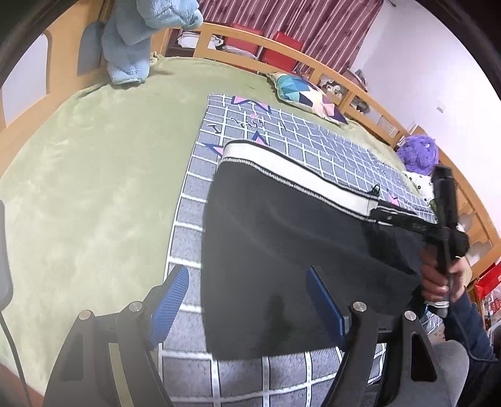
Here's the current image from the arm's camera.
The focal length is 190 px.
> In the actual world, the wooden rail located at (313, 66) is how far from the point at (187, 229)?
~1136 millimetres
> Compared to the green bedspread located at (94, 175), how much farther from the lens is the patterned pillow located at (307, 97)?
~490 millimetres
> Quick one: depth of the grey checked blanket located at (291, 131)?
~424 millimetres
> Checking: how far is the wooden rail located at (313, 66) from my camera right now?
~785 millimetres
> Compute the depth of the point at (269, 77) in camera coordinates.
~795 millimetres
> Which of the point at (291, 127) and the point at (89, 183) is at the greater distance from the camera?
the point at (291, 127)
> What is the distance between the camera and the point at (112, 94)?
~306 millimetres
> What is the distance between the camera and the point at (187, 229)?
~181 millimetres
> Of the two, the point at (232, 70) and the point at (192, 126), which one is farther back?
the point at (232, 70)
